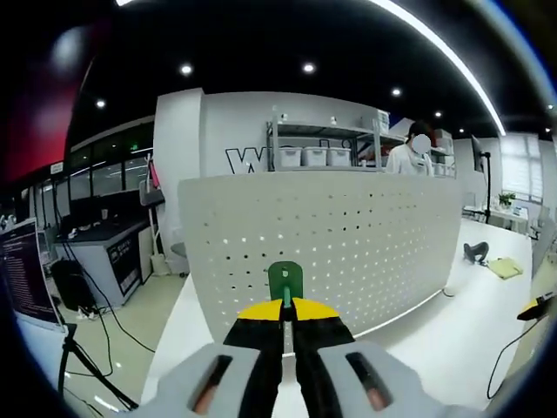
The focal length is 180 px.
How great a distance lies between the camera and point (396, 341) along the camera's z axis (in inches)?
11.51

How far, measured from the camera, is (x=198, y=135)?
211.4 cm

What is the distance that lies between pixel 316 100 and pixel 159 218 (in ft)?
9.991

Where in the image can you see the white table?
(435,335)

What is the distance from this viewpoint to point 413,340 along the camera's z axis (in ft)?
0.907

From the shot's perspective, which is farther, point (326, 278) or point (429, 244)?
point (429, 244)

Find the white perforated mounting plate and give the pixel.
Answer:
(347,235)

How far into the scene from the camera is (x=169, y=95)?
187.5 cm

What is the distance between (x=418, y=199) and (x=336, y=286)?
24.7 centimetres

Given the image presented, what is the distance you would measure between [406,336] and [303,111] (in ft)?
9.975

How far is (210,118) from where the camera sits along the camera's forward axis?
2.353m

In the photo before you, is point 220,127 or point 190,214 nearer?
point 190,214

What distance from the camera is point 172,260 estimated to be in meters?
2.103

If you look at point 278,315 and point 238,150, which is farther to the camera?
point 238,150

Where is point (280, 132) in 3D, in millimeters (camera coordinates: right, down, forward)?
(-38, -1112, 2379)

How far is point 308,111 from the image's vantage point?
2656 mm

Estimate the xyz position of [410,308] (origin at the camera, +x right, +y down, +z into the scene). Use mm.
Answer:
(364, 274, 381)

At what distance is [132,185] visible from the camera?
2479mm

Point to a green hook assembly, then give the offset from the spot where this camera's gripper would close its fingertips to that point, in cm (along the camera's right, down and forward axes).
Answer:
(285, 280), offset (0.4, -0.2, 0.2)

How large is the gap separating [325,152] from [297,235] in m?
2.153

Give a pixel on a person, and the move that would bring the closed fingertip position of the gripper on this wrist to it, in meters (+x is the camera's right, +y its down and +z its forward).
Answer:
(411, 155), offset (1.133, -0.561, 1.157)
